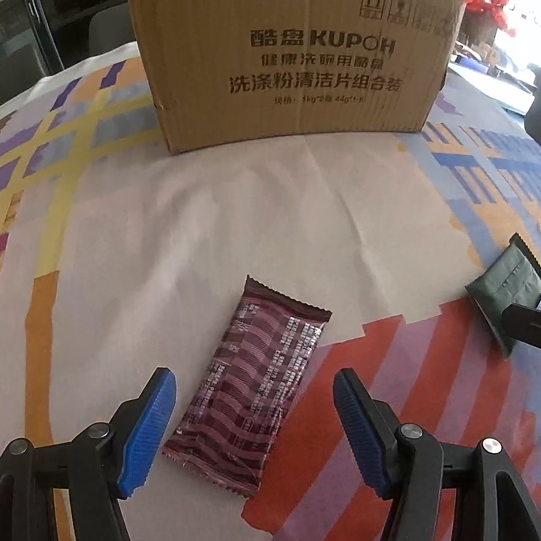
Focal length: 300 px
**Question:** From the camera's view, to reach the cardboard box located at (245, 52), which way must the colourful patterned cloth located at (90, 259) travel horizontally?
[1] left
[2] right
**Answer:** [2] right

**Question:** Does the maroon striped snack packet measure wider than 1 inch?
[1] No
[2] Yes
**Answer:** [2] Yes

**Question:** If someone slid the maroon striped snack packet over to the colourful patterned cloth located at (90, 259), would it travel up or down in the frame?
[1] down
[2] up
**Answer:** [2] up

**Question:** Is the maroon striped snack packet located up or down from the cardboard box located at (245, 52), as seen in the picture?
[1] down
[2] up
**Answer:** [1] down

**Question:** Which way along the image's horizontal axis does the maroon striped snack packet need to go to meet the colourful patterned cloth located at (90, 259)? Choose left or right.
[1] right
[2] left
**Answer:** [2] left

